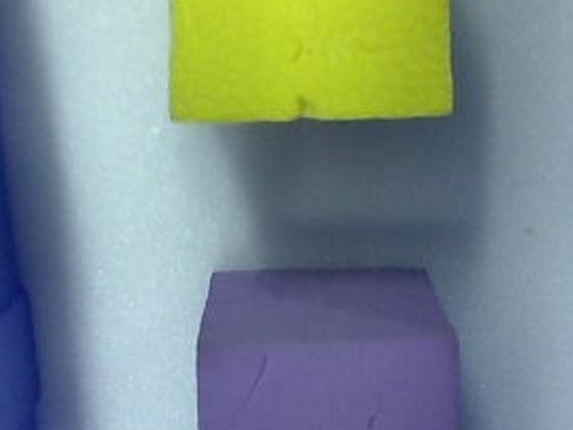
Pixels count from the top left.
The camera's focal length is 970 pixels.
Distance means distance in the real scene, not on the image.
measured distance the spot at (x=385, y=244) to the spot at (x=61, y=284) - 9.1cm.
farther of the spot at (x=242, y=340) and the spot at (x=498, y=292) - The spot at (x=498, y=292).
the spot at (x=122, y=355) z-depth - 27.6cm.
the spot at (x=508, y=51) camera range - 25.8cm.
the spot at (x=391, y=227) depth (from camera) - 26.9cm.
the spot at (x=61, y=284) depth estimate - 27.2cm.
